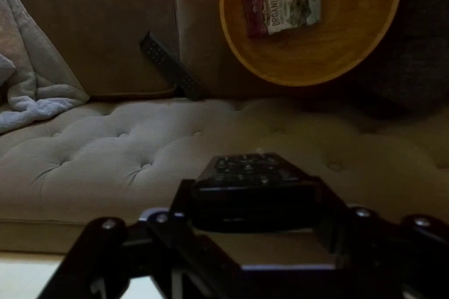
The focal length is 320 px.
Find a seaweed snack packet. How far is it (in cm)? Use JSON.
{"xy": [278, 13], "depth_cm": 61.0}
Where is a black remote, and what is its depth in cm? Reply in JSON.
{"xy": [176, 74], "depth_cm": 75.3}
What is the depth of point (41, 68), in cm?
78.8
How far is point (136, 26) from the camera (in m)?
0.743
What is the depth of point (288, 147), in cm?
57.0
